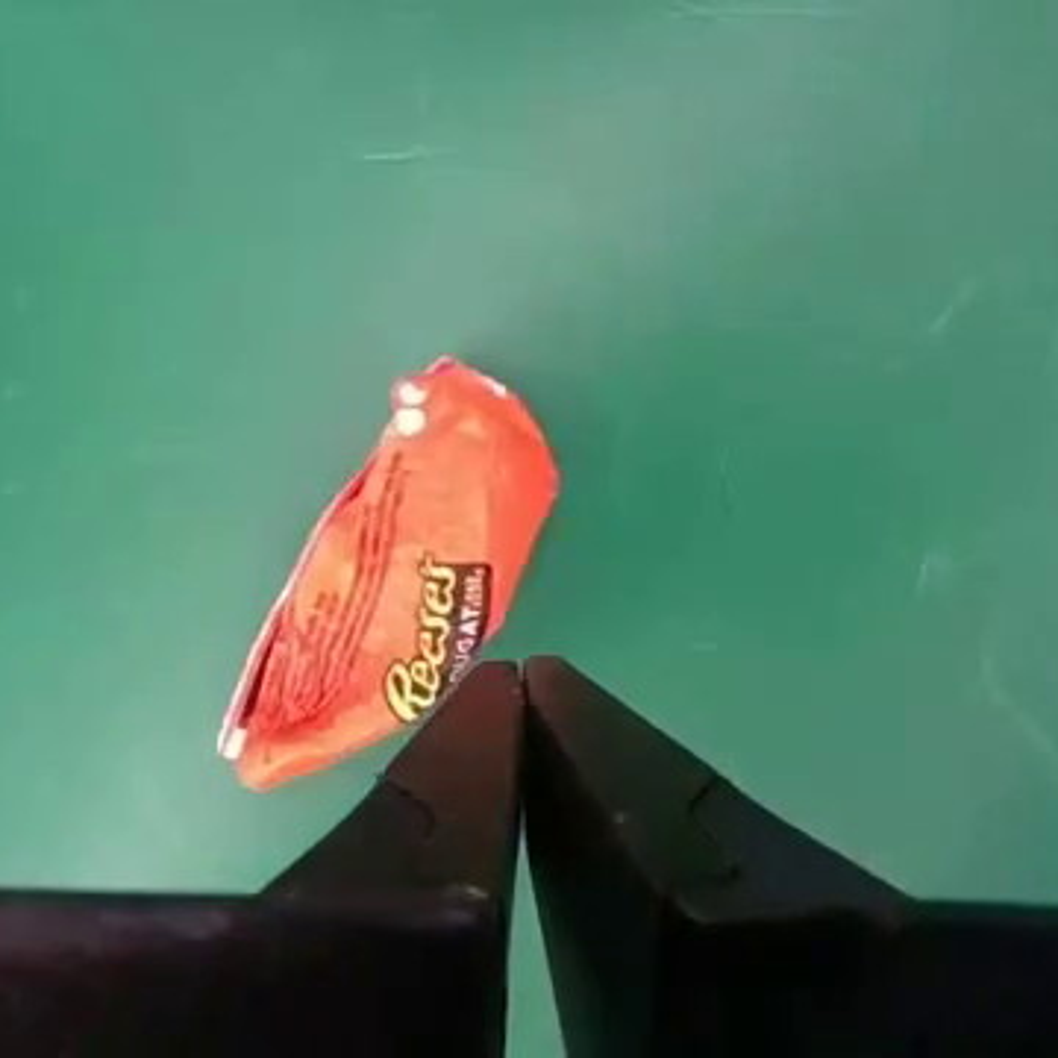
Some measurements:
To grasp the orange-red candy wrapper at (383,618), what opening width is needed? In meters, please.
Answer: 0.032
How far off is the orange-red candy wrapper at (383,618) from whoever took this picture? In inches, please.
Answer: 6.0
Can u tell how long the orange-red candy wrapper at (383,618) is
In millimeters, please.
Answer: 72
